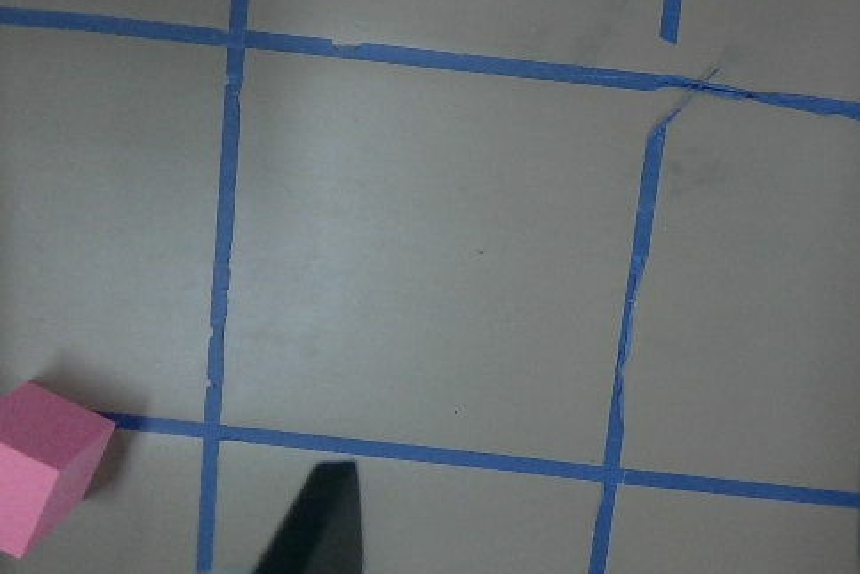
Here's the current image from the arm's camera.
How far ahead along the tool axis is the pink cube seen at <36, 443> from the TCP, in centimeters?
27.8
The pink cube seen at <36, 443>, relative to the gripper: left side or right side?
left
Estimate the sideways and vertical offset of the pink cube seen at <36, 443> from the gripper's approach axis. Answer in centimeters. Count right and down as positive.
-29.3, 11.8
